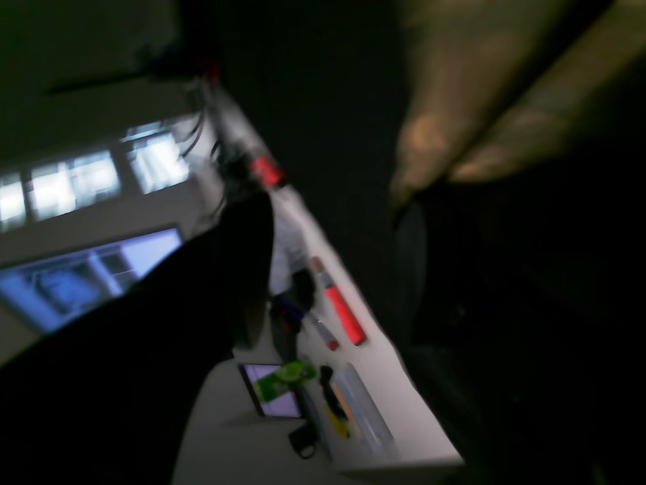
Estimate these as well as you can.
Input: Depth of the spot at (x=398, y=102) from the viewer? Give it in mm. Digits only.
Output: 218
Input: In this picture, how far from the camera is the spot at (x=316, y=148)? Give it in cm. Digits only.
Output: 35.4
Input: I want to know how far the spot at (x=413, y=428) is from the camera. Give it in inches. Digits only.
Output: 17.3
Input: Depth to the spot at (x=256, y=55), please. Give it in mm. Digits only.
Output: 394
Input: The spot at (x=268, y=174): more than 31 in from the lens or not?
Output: no
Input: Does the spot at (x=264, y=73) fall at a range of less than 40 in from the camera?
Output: yes
